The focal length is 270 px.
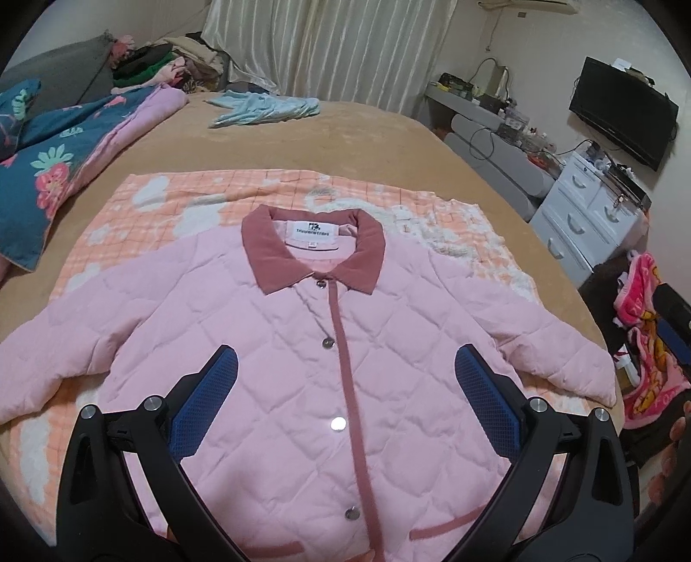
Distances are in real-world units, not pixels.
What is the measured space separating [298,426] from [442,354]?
0.650 ft

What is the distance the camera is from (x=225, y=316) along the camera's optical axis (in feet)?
0.963

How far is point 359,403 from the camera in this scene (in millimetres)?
257

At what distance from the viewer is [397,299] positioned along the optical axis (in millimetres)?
368

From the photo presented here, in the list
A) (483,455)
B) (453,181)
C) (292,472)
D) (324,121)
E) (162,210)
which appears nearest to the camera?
(292,472)

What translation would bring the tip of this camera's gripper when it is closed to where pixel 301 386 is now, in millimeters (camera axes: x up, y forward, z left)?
(-80, 128, 45)

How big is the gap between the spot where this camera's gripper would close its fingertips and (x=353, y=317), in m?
0.206

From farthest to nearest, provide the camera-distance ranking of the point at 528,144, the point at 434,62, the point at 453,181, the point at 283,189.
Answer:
1. the point at 434,62
2. the point at 528,144
3. the point at 453,181
4. the point at 283,189

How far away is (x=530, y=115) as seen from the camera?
1406 mm

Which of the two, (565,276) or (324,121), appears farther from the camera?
(324,121)

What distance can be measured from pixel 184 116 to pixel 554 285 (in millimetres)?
1439

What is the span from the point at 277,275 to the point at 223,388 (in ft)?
0.867

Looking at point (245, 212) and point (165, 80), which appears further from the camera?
point (165, 80)

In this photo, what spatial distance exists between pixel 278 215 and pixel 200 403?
40.6 cm

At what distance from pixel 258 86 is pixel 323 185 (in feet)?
6.250

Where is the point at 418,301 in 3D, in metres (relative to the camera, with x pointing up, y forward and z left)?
(-0.036, 0.370, -0.105)

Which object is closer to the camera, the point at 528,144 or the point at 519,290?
the point at 519,290

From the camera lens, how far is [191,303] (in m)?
0.287

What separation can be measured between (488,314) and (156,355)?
443mm

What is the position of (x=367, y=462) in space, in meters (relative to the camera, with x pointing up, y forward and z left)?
(-0.180, 0.211, -0.022)

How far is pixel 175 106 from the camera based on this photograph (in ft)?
2.783

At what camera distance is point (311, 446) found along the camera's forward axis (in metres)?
0.214

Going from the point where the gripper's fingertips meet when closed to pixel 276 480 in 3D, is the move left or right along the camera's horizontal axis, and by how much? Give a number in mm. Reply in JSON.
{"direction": "left", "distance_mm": 61}

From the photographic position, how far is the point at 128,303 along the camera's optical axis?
9.68 inches

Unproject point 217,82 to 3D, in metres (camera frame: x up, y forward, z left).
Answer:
(1.580, 1.565, 1.038)

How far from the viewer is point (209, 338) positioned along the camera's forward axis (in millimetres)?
268

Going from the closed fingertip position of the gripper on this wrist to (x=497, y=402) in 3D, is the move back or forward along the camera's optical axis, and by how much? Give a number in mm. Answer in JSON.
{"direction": "back", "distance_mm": 75}
